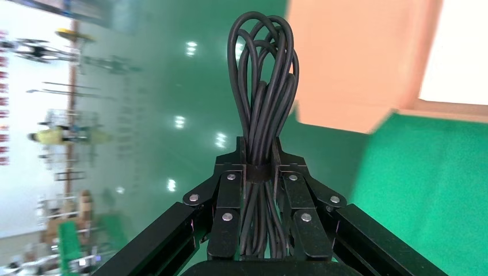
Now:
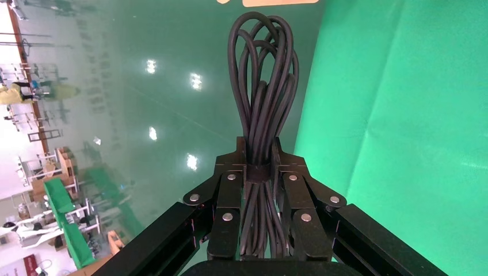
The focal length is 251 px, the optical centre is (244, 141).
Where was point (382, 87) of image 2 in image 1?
[427, 211]
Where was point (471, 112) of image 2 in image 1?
out of view
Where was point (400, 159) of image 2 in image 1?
out of view
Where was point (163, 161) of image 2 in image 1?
hidden
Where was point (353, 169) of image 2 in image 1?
out of view
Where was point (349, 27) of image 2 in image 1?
[394, 152]
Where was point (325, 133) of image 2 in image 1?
hidden
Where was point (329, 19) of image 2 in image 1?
[374, 141]
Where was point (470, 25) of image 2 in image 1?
out of view
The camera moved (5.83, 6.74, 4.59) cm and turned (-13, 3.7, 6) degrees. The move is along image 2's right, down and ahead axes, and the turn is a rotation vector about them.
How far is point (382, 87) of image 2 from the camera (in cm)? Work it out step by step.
Match in image 1: (427, 211)
Lens distortion: small
Without the rotation = (427, 211) rotated by (13, -3.7, -6) degrees = (402, 134)
Parallax in y = 134 - 87 = 47 px
Pixels from centre = 134 - 141 = -7 px
Depth = (focal length * move down - pixels from centre * move ahead) / parallax = (251 * 6.74 - (-7) * 4.59) / 47 = (1691.74 - (-32.13)) / 47 = 1723.87 / 47 = 36.7 cm
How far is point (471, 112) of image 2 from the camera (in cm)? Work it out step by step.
Match in image 1: out of view, so can't triangulate
Estimated depth: about 30.0 cm
